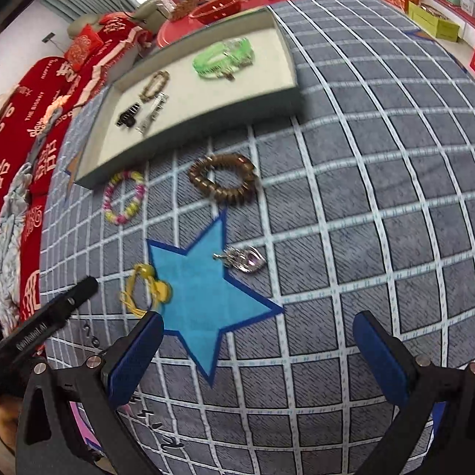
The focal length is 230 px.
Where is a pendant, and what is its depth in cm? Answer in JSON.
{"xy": [248, 259], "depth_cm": 15.7}
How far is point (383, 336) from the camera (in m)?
0.08
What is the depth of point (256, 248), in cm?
15.9
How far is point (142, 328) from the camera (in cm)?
8.7
